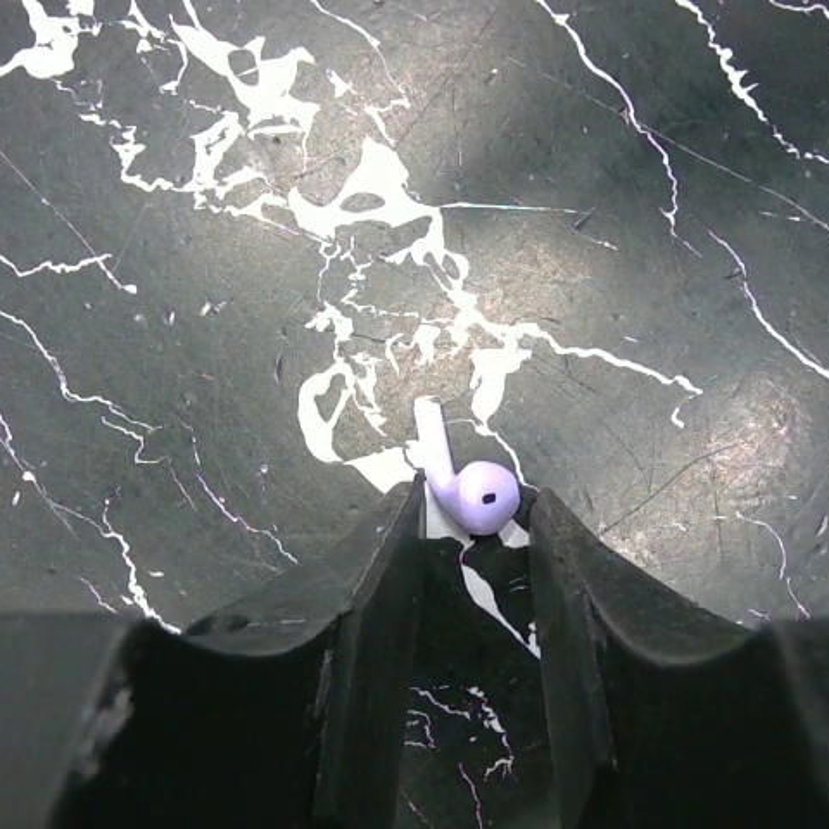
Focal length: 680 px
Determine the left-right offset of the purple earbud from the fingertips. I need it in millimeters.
right by 1 mm
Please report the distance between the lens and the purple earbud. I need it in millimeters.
approximately 144 mm
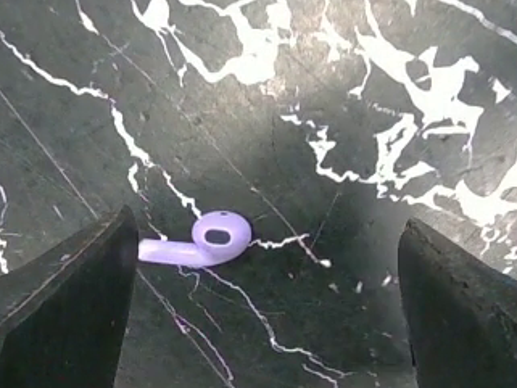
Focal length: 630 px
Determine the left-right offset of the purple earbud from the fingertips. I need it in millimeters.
left by 12 mm
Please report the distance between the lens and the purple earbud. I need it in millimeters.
approximately 171 mm
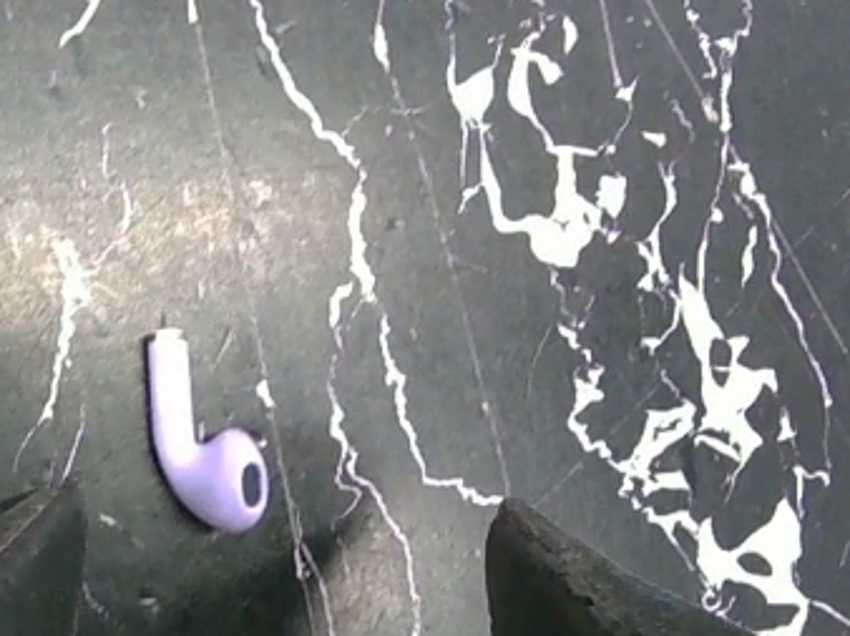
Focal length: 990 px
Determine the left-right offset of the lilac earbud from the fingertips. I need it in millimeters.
left by 9 mm
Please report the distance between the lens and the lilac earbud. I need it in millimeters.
approximately 148 mm
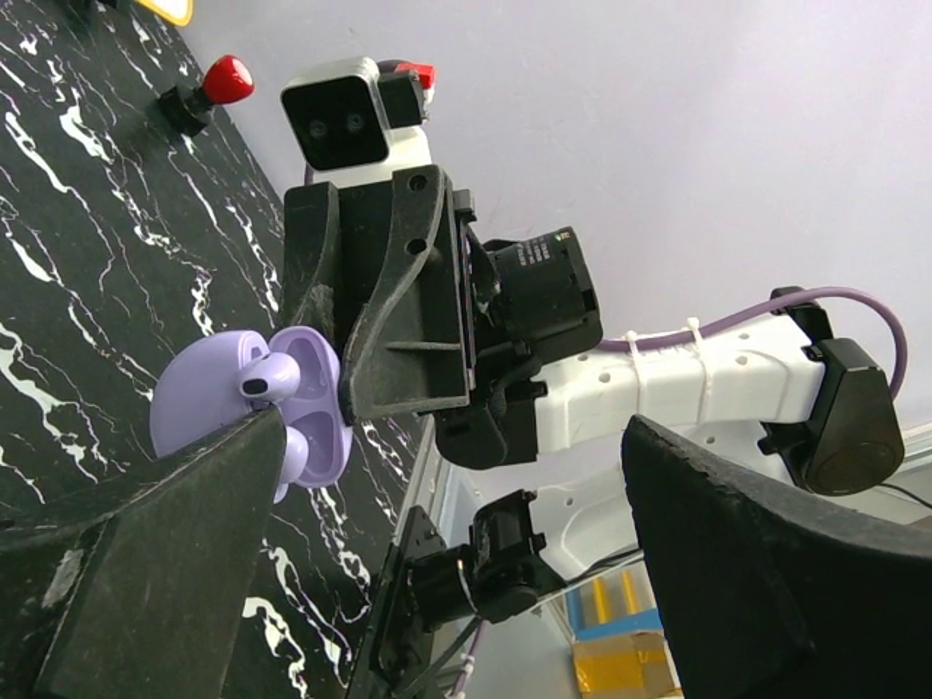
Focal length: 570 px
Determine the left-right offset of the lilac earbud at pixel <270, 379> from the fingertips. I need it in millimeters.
left by 45 mm
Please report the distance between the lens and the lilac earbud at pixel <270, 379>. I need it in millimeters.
approximately 143 mm
